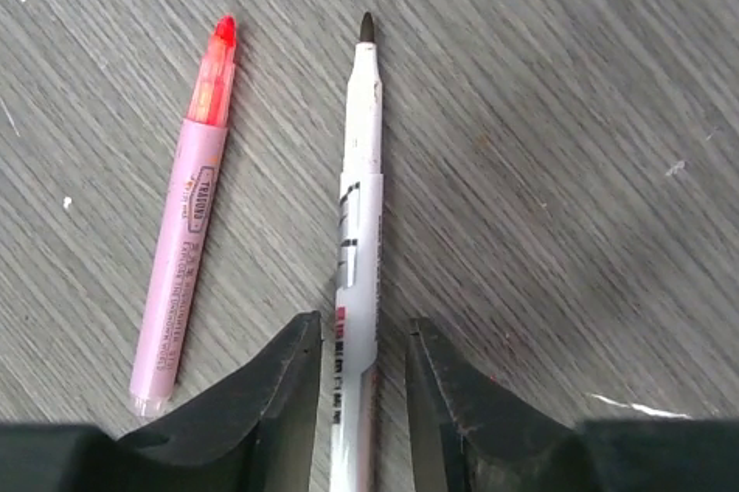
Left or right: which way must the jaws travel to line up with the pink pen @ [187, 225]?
left
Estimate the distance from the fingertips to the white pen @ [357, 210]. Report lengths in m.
~0.029m
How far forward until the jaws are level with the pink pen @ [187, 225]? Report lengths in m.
~0.021m
